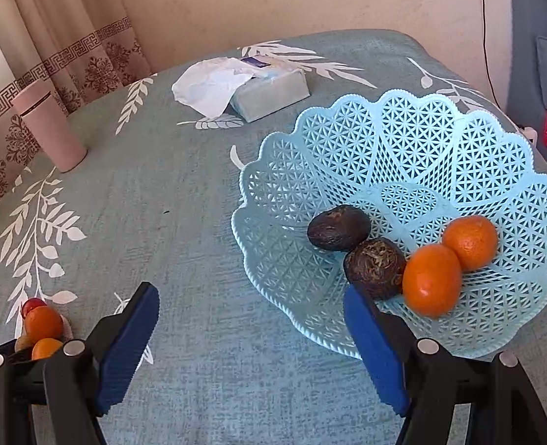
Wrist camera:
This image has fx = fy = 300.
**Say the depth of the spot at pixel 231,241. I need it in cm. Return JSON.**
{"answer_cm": 24.0}

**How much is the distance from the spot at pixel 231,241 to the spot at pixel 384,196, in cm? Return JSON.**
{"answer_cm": 12.8}

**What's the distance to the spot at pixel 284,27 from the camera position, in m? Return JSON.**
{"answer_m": 0.997}

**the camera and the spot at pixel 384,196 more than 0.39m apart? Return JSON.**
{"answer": false}

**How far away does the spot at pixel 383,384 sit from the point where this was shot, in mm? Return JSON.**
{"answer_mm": 76}

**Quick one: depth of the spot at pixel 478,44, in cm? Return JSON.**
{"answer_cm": 96.9}

